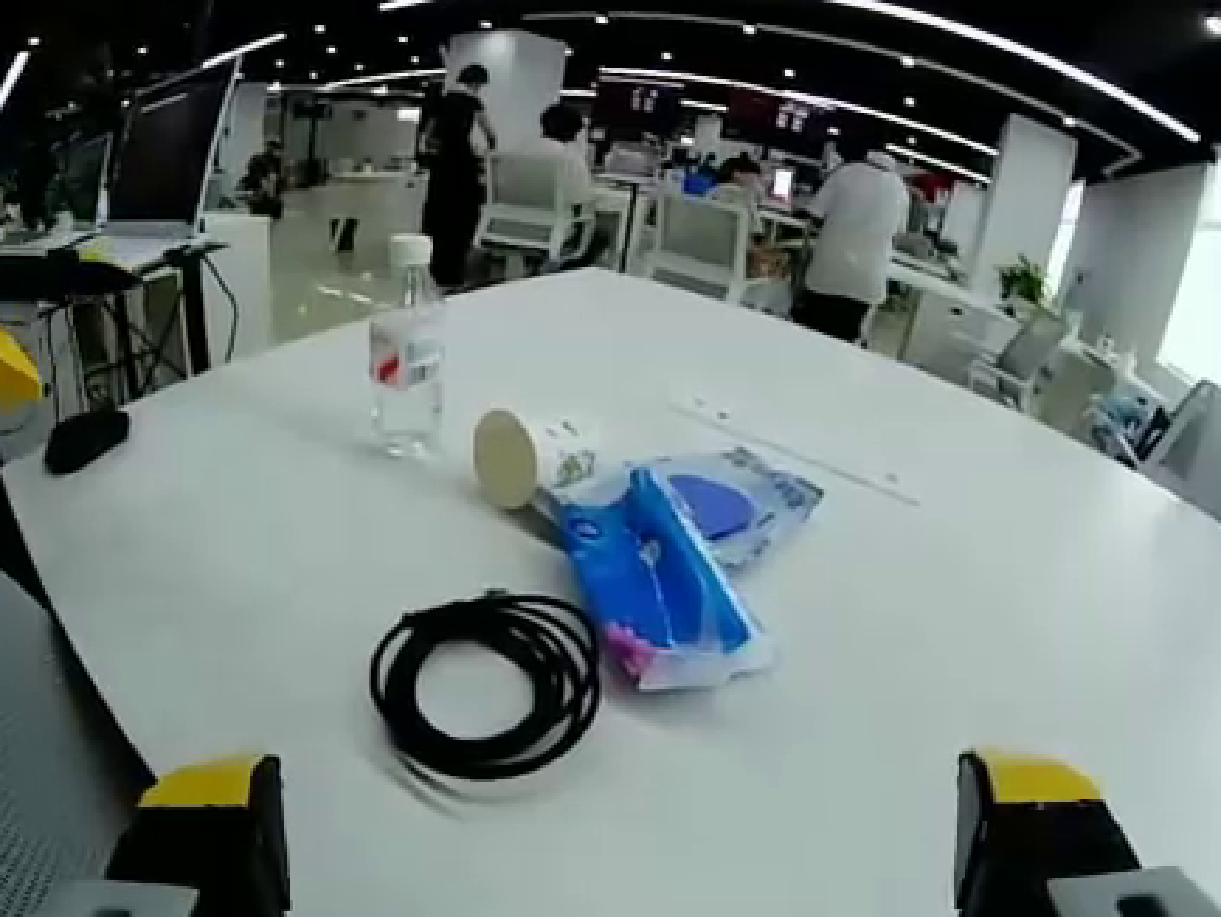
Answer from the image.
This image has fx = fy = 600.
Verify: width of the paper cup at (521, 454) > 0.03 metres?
yep
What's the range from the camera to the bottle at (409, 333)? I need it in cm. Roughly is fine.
42 centimetres
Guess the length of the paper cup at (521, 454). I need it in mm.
92 millimetres
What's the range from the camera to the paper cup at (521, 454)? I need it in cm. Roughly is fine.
40 centimetres
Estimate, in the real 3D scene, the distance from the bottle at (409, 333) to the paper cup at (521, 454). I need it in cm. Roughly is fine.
13 centimetres
